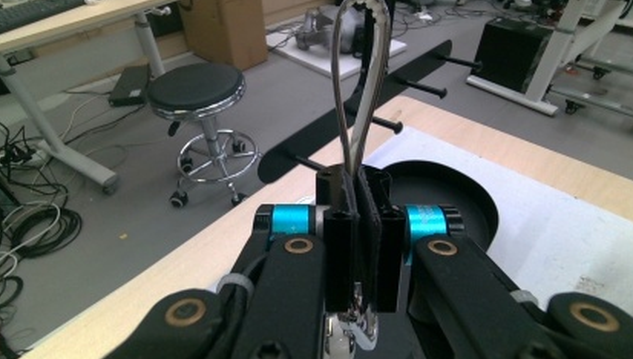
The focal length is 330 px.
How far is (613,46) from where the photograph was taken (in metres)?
2.250

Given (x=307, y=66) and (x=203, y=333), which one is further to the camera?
(x=307, y=66)

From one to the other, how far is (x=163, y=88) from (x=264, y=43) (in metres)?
1.250

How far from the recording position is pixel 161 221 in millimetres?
1232

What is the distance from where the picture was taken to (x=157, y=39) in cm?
218.2

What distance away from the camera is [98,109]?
71.44 inches

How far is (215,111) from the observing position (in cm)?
102.5

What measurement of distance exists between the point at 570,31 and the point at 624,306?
165.2cm

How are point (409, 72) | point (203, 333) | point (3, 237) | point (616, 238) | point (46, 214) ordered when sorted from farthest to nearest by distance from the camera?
1. point (46, 214)
2. point (3, 237)
3. point (616, 238)
4. point (409, 72)
5. point (203, 333)

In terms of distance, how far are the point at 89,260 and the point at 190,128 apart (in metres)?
0.777

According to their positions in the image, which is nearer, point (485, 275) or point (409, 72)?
point (485, 275)

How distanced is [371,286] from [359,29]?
2.262 m

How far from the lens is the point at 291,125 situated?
1671 mm

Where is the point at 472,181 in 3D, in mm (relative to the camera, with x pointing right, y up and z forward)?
(192, -3, 406)

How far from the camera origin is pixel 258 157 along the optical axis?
1.341m

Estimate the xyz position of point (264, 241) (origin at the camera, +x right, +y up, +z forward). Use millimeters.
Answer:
(-12, -15, 80)

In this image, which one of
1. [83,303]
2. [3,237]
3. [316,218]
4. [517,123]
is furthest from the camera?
[517,123]

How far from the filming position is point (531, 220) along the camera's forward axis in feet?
1.320

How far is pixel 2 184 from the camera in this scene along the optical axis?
121.1 centimetres

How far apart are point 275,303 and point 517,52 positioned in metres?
2.073

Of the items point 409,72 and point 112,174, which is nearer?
point 409,72

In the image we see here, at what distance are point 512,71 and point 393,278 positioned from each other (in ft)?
6.806

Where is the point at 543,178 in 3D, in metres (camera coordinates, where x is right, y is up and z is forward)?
(0.328, 0.001, 0.477)
